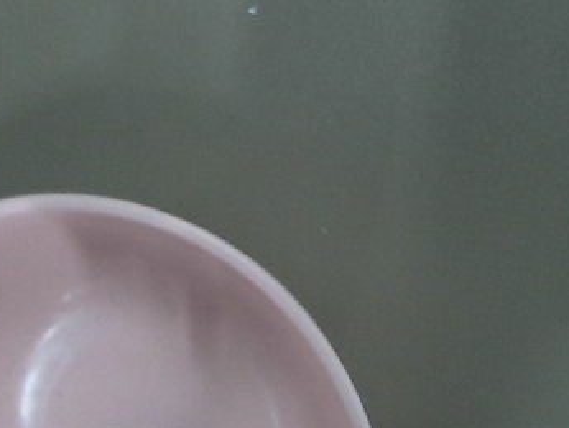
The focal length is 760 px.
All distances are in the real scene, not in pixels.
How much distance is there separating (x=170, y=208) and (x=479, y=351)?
92mm

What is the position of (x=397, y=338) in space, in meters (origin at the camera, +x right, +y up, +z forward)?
(0.030, -0.033, 0.206)

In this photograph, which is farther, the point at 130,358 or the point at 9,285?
the point at 130,358

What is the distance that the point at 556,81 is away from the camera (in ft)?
0.633

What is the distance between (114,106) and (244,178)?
42 mm

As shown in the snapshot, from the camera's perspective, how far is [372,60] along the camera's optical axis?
7.86 inches

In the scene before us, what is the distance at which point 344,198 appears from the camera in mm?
204

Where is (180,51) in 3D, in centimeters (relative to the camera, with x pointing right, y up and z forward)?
(-2.9, 4.4, 20.7)

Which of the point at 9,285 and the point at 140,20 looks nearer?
the point at 9,285

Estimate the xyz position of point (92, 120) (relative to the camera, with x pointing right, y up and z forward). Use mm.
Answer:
(-53, 26, 213)

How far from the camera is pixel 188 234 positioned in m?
0.173

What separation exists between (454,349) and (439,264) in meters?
0.023

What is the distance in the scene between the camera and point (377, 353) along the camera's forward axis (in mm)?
207

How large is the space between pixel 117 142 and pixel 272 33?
0.172 ft

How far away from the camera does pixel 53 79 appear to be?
0.213 meters

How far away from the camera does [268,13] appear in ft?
0.665

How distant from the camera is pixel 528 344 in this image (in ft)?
0.658

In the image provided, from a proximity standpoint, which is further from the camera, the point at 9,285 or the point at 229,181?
the point at 229,181

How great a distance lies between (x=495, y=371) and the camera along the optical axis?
0.664 ft

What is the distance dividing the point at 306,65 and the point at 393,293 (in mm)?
66

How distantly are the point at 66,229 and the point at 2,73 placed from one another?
0.065 m
